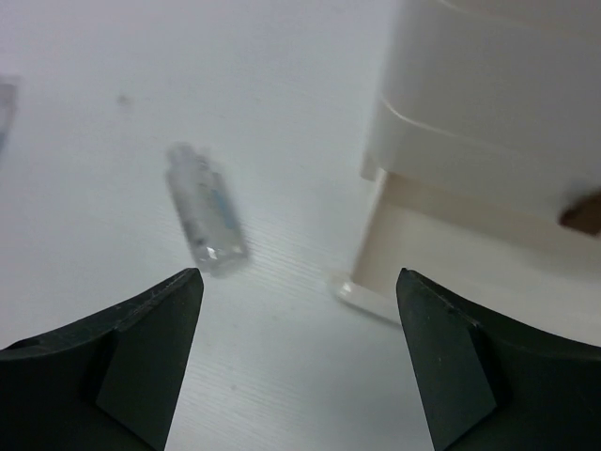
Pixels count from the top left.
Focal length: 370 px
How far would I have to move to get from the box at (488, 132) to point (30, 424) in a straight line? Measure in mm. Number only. 193
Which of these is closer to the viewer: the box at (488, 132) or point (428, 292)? point (428, 292)
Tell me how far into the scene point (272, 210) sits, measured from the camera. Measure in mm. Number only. 342
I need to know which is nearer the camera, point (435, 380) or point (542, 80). point (435, 380)
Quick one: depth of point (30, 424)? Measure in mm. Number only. 60
